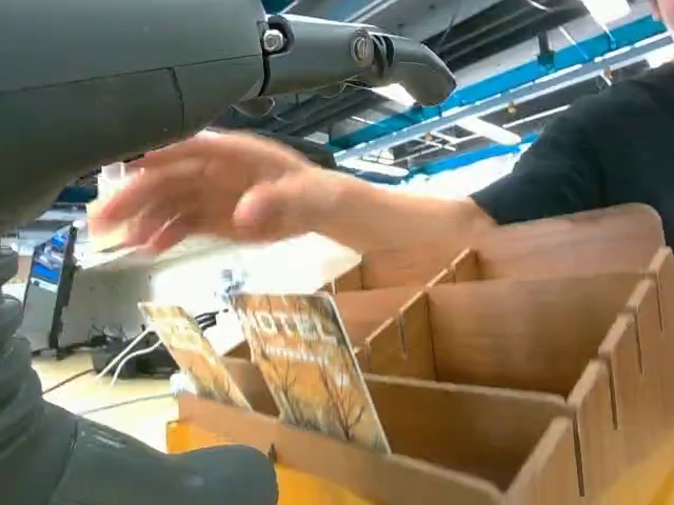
### what is distance between point column 311, row 155 and point column 663, row 400
Measure in mm. A rough figure will do.
646 millimeters

### Estimate how far from the lens point column 659, row 342 is. Measure in mm. A rough figure will do.
157 millimeters

### Guess how far point column 663, row 400 is from the lens. Measure in mm. A rough figure will do.
158 millimeters

